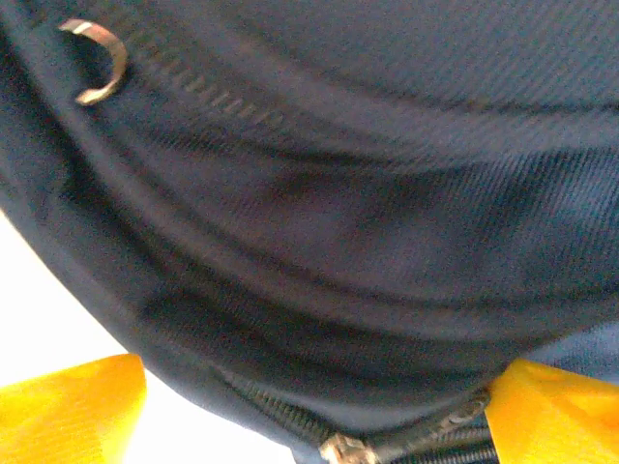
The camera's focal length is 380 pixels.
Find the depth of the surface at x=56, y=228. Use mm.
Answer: Roughly 86 mm.
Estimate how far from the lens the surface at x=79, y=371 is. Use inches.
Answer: About 3.2 in from the camera.
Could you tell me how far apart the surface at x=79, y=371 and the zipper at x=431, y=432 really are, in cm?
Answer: The distance is about 8.2 cm.
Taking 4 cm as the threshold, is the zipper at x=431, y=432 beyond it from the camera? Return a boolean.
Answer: true
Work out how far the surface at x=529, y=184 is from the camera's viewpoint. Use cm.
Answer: Looks like 7.3 cm.
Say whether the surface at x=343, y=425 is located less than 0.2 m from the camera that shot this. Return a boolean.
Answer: true
